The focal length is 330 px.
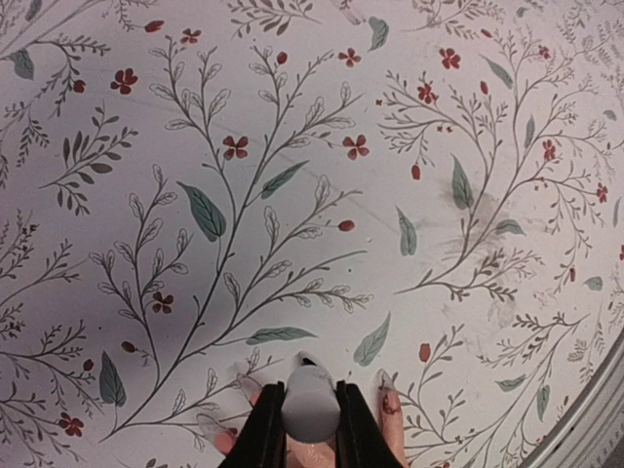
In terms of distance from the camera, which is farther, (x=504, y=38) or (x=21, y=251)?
(x=504, y=38)

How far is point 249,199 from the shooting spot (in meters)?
0.16

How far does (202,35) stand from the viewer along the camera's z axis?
0.529ft

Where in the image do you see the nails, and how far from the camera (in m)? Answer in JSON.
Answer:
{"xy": [387, 383], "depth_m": 0.166}

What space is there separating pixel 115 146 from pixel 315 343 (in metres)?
0.15

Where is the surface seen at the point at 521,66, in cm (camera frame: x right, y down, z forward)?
(15.4, -11.9, 18.9)

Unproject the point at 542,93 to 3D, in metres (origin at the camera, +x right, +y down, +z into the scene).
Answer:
(0.173, -0.101, 0.190)

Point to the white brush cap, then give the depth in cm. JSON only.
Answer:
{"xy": [310, 410], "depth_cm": 7.4}

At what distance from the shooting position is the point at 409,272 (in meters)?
0.17

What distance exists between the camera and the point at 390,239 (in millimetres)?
170

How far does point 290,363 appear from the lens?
0.529ft

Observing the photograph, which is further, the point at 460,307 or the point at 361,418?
the point at 460,307

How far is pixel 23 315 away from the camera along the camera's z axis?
0.14 meters

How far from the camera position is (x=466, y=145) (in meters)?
0.18

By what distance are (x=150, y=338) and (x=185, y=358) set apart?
0.02 meters

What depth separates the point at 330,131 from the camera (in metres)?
0.17

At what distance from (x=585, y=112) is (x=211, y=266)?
30.2cm

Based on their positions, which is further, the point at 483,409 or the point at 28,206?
the point at 483,409

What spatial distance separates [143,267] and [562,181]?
0.27m
